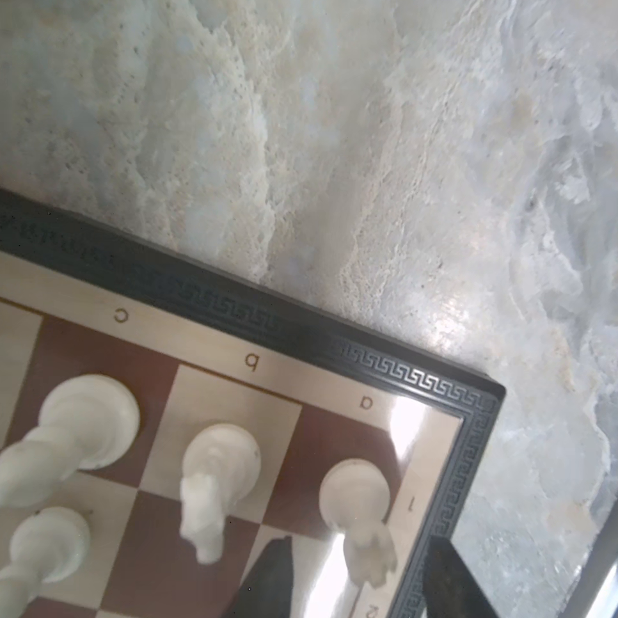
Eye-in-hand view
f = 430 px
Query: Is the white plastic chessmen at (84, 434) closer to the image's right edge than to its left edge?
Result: No.
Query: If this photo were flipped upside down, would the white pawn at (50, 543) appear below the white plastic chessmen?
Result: No.
